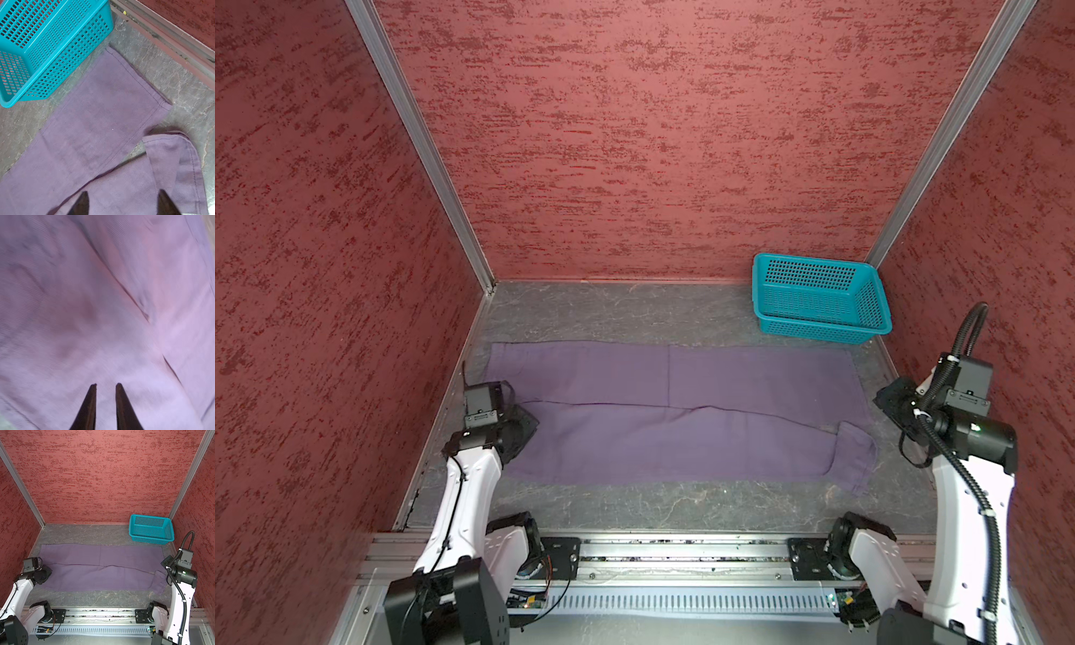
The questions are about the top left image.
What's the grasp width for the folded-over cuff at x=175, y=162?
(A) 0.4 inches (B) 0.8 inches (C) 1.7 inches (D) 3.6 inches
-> (D)
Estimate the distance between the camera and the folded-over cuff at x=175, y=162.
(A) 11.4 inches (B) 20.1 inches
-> (A)
